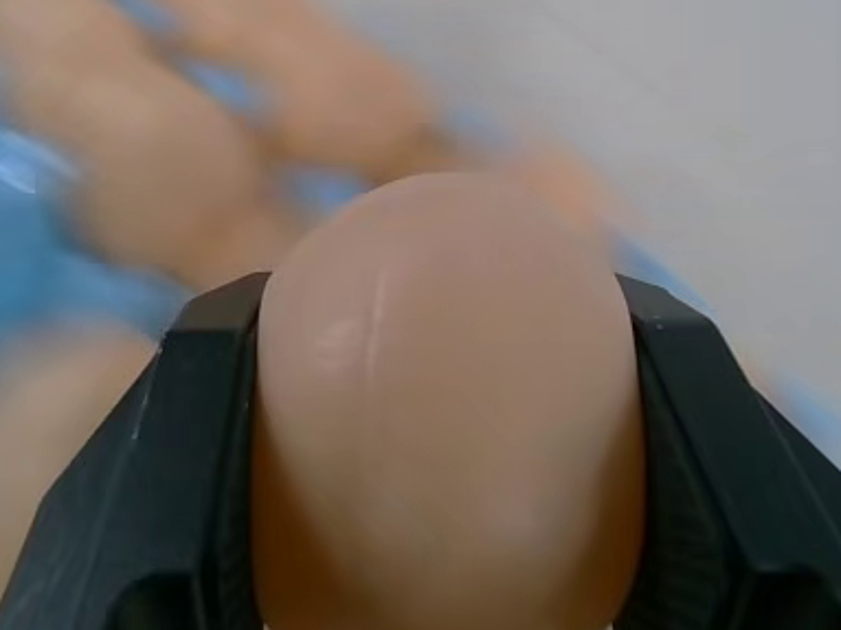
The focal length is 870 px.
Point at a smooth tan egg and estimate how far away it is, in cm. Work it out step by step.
Position in the image: (446, 514)
Edges: (255, 441), (642, 441)
Span in pixels = 642 - 255 = 387 px
Real span ~ 3.1 cm
Distance = focal length * real span / span in pixels = 870 * 3.1 / 387 = 7.0 cm
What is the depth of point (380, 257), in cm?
7.3
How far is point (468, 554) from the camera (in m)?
0.07
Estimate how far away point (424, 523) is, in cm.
6.5
